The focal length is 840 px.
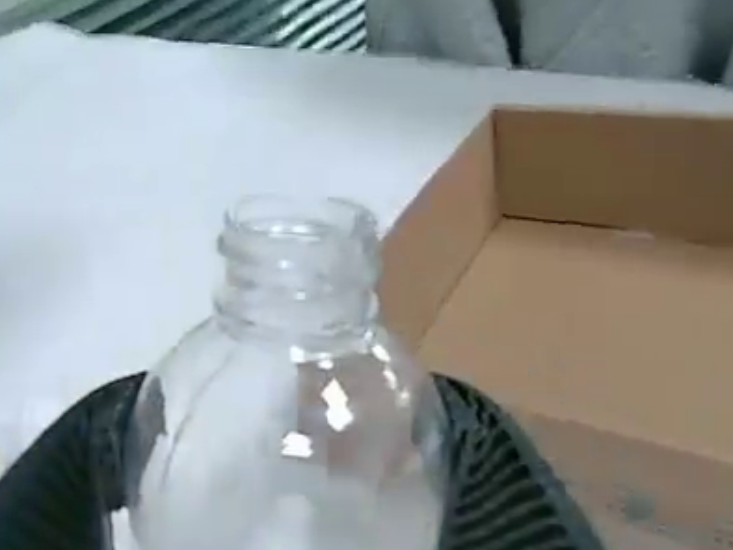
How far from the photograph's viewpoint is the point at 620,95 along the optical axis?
1.597 feet

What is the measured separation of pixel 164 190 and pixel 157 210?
0.024 metres

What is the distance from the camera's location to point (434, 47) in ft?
1.889

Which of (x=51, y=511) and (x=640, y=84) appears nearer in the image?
(x=51, y=511)

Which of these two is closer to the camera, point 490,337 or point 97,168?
point 490,337

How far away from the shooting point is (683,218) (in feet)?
1.174

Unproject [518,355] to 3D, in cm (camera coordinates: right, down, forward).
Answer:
(5.6, 3.0, 31.9)

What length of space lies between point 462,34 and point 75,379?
338mm

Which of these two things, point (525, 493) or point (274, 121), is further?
point (274, 121)

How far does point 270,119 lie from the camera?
1.850 ft

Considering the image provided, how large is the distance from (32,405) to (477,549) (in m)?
0.289

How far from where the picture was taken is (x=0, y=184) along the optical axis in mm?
555

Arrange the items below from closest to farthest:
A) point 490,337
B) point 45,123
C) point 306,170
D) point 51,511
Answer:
point 51,511 < point 490,337 < point 306,170 < point 45,123

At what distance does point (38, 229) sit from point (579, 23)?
1.091 ft

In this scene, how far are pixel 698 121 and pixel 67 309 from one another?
290 millimetres

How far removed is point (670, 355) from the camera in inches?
12.04

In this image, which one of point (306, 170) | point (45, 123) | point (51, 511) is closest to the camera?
point (51, 511)

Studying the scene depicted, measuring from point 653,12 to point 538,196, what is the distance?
14.5 centimetres

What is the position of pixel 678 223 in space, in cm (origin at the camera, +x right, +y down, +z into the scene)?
(12.6, -2.1, 36.1)

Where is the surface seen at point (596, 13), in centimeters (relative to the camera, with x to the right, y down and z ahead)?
(12.4, -14.2, 48.2)

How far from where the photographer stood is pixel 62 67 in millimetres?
754

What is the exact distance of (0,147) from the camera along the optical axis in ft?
2.021

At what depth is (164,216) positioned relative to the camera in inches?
18.63
